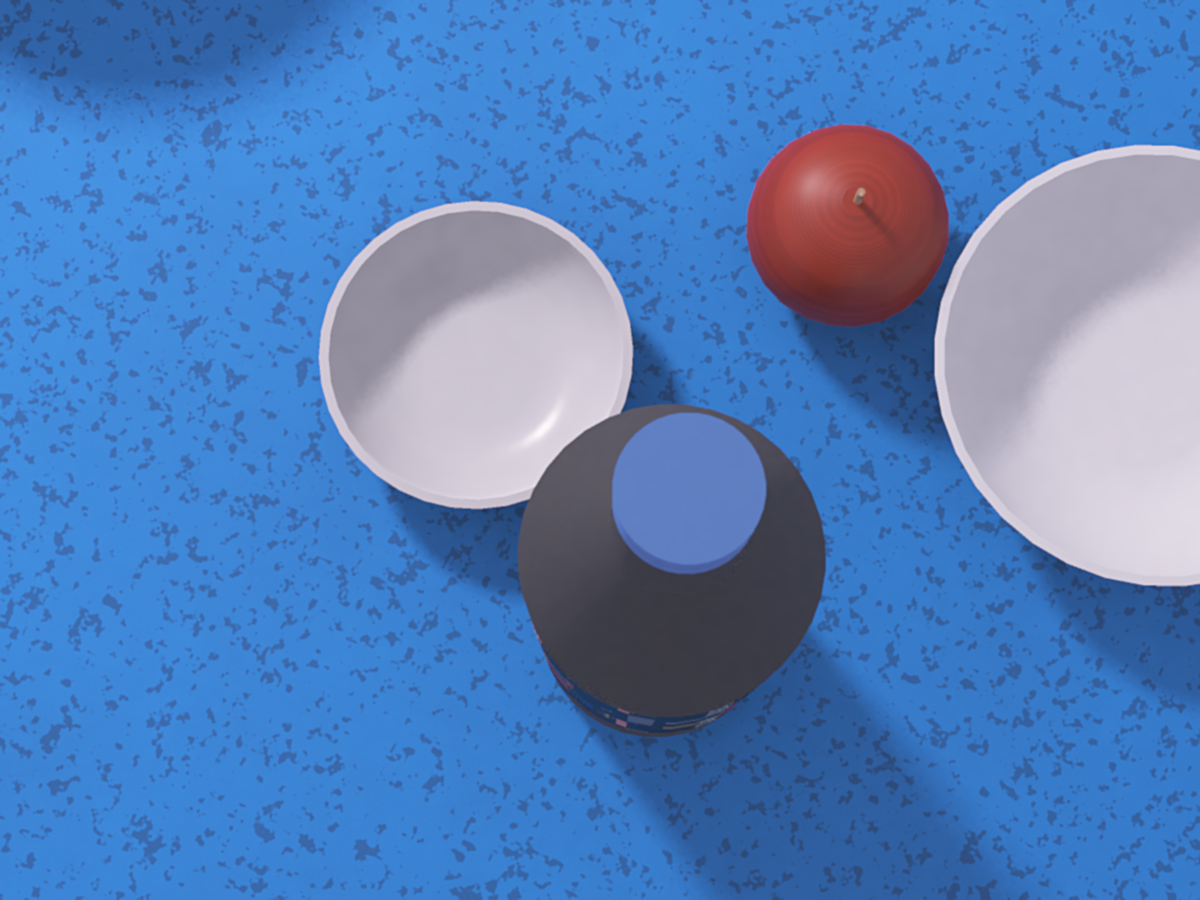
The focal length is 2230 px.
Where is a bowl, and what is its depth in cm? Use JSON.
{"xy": [472, 352], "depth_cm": 74.3}
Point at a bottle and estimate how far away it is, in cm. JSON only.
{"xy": [669, 566], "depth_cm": 44.0}
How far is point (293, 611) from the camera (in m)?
0.733
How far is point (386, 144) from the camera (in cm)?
75.9
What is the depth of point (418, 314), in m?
0.745
